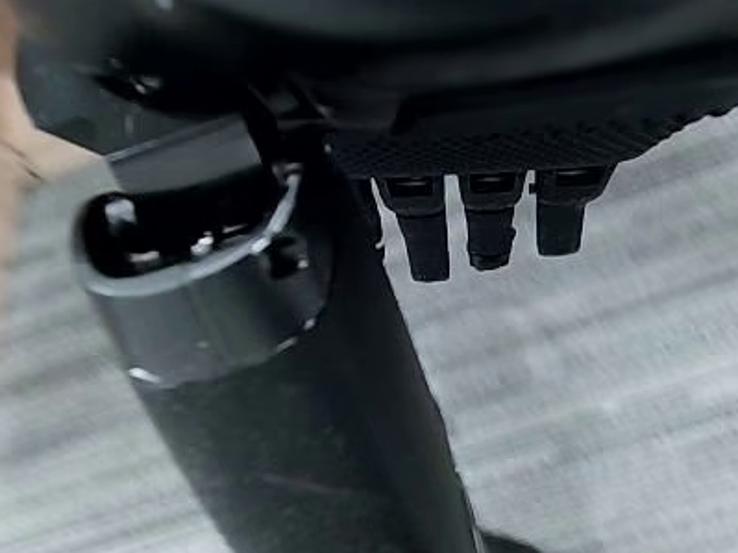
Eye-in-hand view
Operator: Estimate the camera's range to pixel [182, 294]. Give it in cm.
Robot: Roughly 6.3 centimetres.
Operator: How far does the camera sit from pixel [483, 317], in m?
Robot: Looks like 0.599 metres.
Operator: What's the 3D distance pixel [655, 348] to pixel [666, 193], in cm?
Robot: About 16.9 centimetres apart.
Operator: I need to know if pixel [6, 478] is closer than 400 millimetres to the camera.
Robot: No
